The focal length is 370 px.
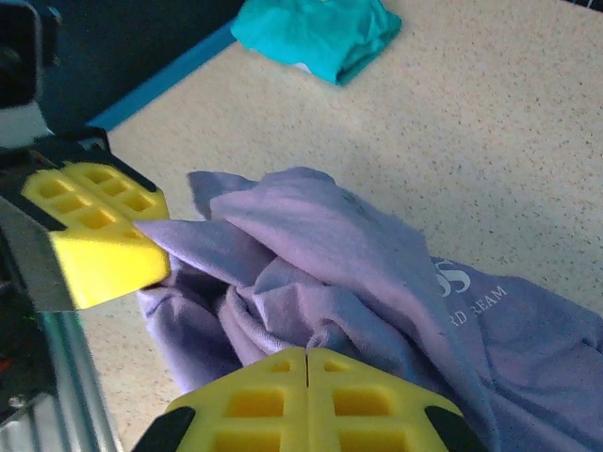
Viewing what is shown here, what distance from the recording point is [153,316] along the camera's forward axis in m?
0.135

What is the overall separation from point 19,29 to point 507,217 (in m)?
0.370

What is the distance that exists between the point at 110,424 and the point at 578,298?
43.7cm

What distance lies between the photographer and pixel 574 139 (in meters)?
0.363

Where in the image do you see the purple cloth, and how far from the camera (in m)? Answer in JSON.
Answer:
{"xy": [358, 273], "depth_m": 0.121}

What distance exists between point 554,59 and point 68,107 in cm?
69.8

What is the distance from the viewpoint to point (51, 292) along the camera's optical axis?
0.470ft

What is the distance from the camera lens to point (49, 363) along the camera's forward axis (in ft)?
1.332

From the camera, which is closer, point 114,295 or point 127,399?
point 114,295

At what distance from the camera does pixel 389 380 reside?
72 millimetres

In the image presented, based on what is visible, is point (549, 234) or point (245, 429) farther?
point (549, 234)

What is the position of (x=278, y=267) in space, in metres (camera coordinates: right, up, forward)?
(-0.009, -0.014, 0.133)

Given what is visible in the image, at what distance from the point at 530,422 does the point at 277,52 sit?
0.503 meters

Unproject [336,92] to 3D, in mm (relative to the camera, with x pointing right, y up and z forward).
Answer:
(45, 181, 485)

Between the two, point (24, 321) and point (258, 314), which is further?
point (24, 321)

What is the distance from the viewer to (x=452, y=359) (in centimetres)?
10.9

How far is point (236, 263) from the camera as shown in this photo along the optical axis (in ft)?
0.452

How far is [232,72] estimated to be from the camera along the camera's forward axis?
568 millimetres
